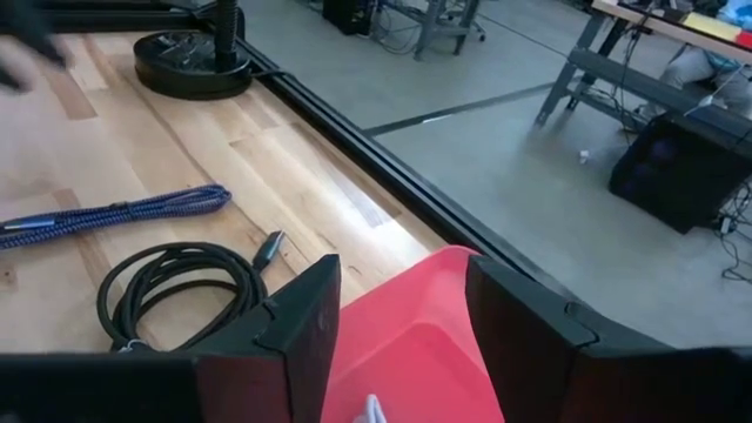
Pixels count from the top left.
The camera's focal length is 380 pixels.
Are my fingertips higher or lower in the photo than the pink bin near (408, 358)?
Higher.
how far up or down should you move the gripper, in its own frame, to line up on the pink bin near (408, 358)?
Down by 0.121 m.
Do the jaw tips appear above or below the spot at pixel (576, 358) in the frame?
Above.
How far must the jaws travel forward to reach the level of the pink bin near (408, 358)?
Approx. 0.100 m.
